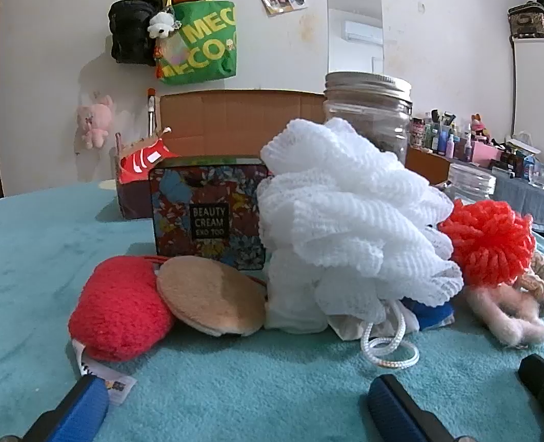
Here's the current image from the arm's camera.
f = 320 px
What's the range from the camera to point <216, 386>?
About 4.1 in.

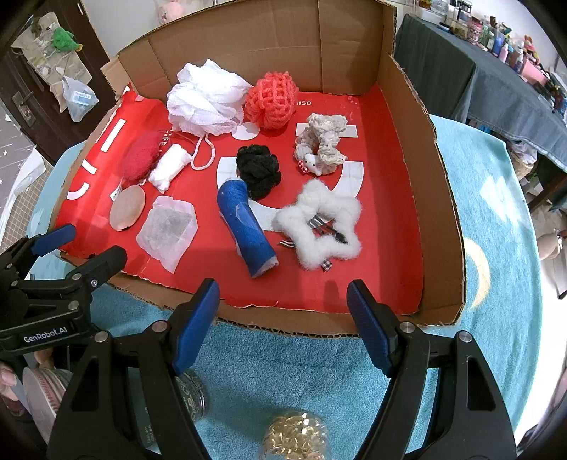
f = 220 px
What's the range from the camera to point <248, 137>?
About 8.6 in.

